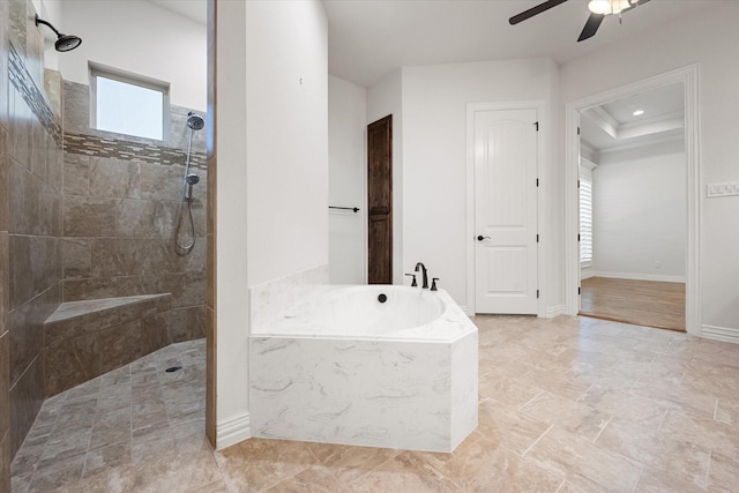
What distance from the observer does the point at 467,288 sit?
10.7ft

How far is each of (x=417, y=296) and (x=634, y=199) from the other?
613cm

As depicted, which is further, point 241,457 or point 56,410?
point 56,410

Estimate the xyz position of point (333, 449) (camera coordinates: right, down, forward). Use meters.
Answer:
(-0.15, 0.83, 1.21)

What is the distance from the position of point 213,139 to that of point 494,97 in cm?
306

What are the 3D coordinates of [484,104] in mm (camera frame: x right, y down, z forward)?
(1246, -1540, 3223)

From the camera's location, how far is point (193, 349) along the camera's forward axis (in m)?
2.33

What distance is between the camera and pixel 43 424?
137 centimetres

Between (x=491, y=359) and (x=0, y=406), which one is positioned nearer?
(x=0, y=406)

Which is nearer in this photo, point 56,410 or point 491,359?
point 56,410

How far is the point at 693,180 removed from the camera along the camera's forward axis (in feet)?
8.20

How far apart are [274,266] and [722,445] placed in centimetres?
208

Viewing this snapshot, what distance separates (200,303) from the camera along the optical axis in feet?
8.49

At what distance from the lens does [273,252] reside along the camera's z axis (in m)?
1.49

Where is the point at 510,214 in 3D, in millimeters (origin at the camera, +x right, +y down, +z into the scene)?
(1529, -350, 3213)

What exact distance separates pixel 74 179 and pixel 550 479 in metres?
3.21

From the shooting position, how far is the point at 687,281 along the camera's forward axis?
2553 mm

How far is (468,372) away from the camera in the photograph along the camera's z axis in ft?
4.23

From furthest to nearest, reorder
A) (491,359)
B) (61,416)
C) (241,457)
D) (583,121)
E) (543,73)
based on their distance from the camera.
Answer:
(583,121) > (543,73) > (491,359) > (61,416) > (241,457)

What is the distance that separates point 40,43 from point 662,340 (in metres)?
4.78

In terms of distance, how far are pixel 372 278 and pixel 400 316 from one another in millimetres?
1559

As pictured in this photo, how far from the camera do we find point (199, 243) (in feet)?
8.61

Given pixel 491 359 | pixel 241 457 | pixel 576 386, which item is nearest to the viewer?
pixel 241 457
